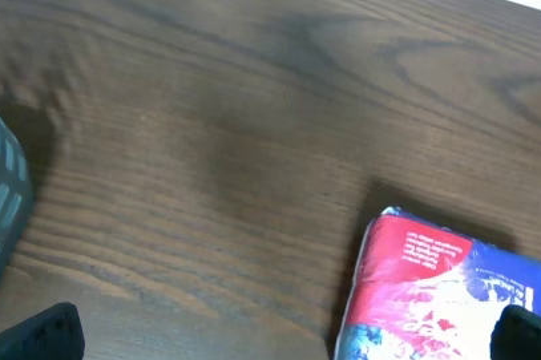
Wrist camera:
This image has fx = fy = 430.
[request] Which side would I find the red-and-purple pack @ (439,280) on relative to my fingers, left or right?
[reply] Right
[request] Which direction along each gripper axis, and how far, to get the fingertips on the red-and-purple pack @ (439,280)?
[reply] 0.100 m right, 0.113 m down, 0.153 m forward
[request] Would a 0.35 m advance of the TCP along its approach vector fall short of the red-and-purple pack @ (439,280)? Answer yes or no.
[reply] No
